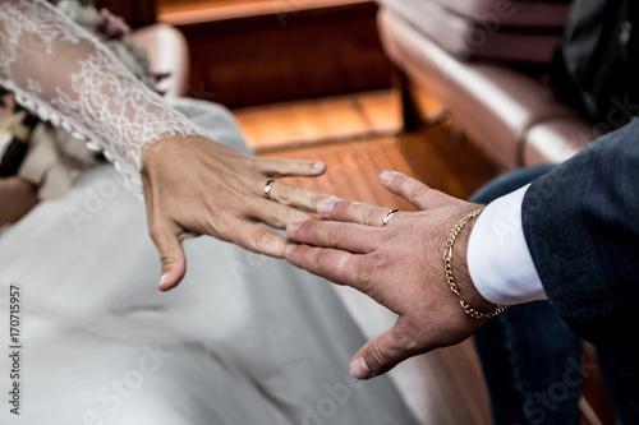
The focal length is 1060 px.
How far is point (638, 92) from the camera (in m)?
1.209
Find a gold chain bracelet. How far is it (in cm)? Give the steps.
Pixel: (453, 278)
Edges: (453, 229), (476, 318)
Size in the image = sqrt((476 - 453)^2 + (318 - 229)^2) = 92 px
Real size: about 7.1 cm
Depth = focal length * real size / size in the image = 1060 * 7.1 / 92 = 81.8 cm
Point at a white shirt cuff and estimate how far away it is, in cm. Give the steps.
Pixel: (504, 254)
Edges: (496, 199), (510, 304)
Size in the image = sqrt((510 - 496)^2 + (304 - 199)^2) = 106 px
Real size: about 7.9 cm
Depth = focal length * real size / size in the image = 1060 * 7.9 / 106 = 79.0 cm
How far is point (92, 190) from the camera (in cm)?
107.3
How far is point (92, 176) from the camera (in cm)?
109.2
